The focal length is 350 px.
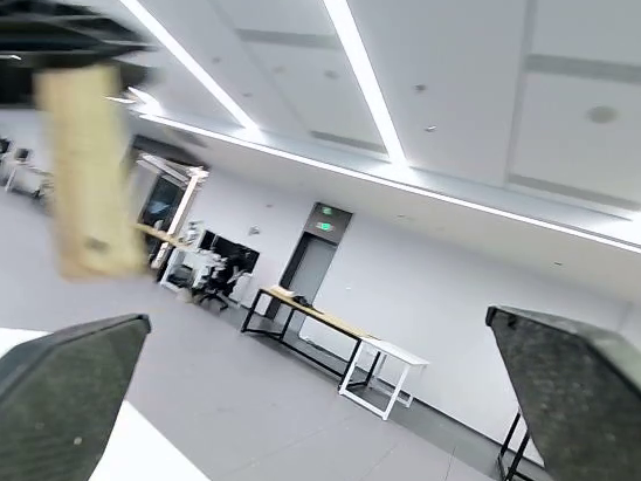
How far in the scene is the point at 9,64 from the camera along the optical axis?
0.594 ft

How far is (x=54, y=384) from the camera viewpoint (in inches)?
2.38

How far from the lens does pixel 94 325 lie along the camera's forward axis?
7.9 cm

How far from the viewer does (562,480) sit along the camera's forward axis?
0.203ft

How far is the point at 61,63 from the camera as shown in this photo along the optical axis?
0.612 ft

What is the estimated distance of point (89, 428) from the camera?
0.070 meters

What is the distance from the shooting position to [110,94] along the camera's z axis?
0.196 meters

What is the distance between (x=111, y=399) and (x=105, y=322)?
0.70 inches

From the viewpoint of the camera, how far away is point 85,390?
2.72 inches

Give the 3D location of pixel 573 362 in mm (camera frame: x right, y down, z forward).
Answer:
(46, 22, 61)

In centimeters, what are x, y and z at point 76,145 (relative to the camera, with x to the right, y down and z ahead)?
(-11.8, -4.5, 18.2)

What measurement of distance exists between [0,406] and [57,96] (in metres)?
0.181

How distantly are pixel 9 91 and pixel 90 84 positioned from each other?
4.0cm

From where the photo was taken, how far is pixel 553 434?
65mm

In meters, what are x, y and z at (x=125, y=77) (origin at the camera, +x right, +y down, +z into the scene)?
(-0.116, -0.096, 0.227)
